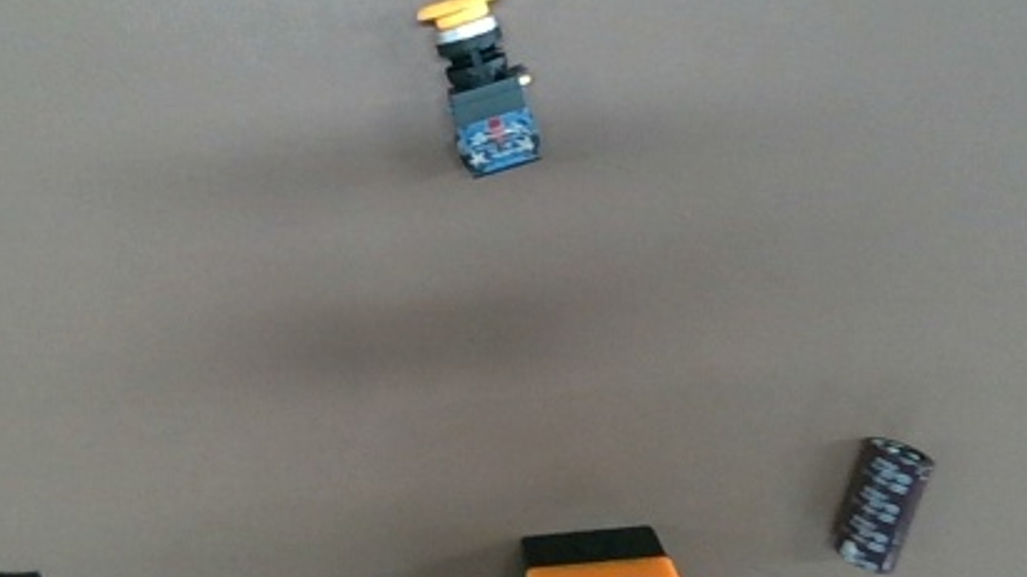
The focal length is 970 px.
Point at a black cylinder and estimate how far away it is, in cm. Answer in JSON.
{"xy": [883, 505], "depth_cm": 47.8}
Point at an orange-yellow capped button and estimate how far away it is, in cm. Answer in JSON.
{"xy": [481, 86], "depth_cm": 43.0}
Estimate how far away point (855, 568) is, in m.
0.513
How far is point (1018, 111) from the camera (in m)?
0.456
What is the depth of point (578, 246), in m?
0.474
